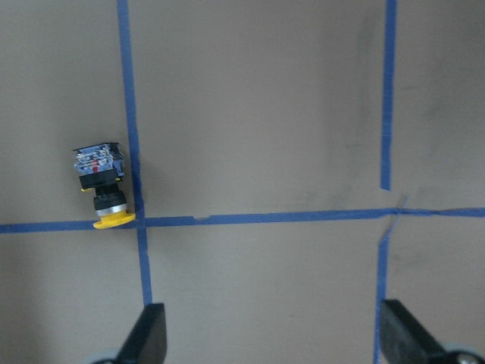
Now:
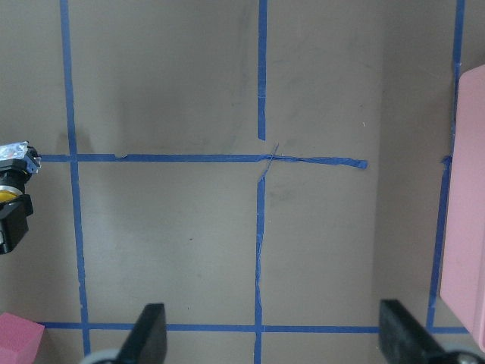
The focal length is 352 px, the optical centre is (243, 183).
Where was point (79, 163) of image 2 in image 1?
[148, 229]
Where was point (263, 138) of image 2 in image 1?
[387, 187]
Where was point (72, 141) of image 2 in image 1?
[138, 201]
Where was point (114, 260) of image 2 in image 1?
[195, 343]
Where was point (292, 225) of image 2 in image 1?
[422, 295]
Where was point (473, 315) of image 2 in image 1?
out of view
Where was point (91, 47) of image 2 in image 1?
[159, 81]
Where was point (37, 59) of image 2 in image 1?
[89, 100]
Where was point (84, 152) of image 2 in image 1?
[155, 216]
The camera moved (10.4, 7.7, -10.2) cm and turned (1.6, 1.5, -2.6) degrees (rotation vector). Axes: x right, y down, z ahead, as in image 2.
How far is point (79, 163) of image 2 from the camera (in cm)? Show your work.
In image 1: (148, 229)
Lens distortion: small
With the camera's turn undone = (148, 229) rotated by (-1.6, -1.5, 2.6) degrees = (135, 235)
Parallax in y = 235 − 163 = 72 px
Pixels from centre = 235 − 183 = 52 px
Depth = (focal length × move down − pixels from centre × move ahead) ÷ parallax = (352 × 7.7 − 52 × (-10.2)) ÷ 72 = (2710.4 − (-530.4)) ÷ 72 = 3240.8 ÷ 72 = 45.0 cm
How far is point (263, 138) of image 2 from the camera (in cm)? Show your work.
In image 1: (387, 187)
Lens distortion: small
With the camera's turn undone = (387, 187) rotated by (-1.6, -1.5, 2.6) degrees = (376, 203)
Parallax in x = 376 − 263 = 113 px
Pixels from centre = 376 − 243 = 133 px
Depth = (focal length × move right − pixels from centre × move ahead) ÷ parallax = (352 × 10.4 − 133 × (-10.2)) ÷ 113 = (3660.8 − (-1356.6)) ÷ 113 = 5017.4 ÷ 113 = 44.4 cm
